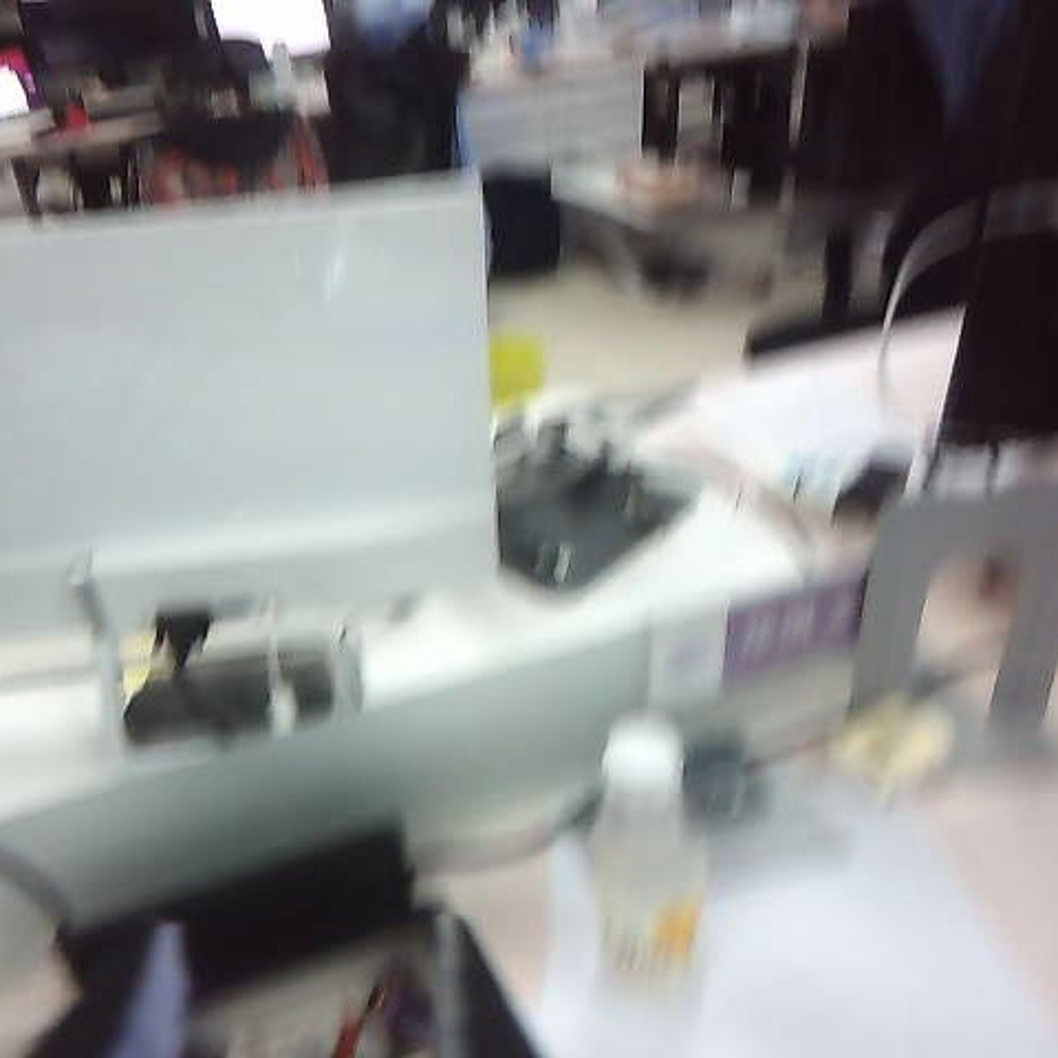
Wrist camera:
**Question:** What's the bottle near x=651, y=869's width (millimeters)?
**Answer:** about 61 mm

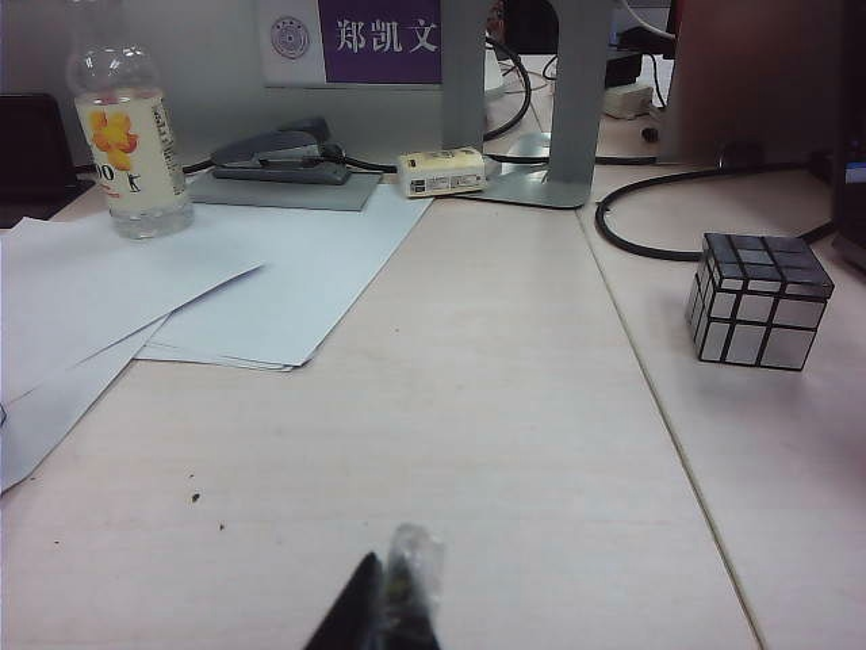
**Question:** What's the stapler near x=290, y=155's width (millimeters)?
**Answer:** about 52 mm

